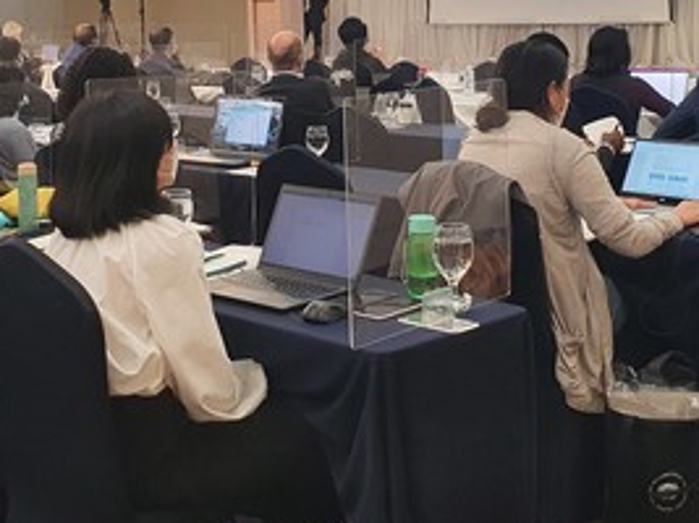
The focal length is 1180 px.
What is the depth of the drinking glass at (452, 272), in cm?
257.2
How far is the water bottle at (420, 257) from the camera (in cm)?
264.5
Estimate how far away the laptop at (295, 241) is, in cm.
270.9
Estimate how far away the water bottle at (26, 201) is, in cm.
377.9
